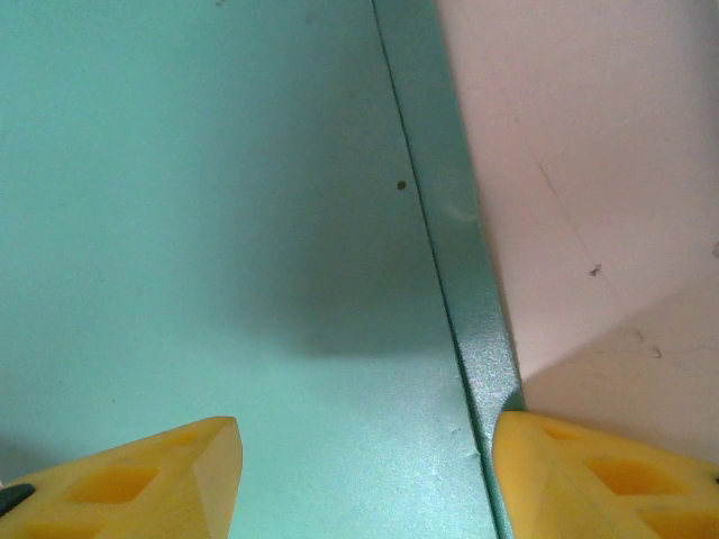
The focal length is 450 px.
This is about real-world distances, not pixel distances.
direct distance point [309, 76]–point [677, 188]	2.8 inches.
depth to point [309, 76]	3.7 inches.
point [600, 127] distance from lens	2.8 inches.
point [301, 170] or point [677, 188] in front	Point [677, 188].
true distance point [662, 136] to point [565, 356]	1.6 inches.
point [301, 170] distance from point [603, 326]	2.7 inches.
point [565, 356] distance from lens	3.2 inches.
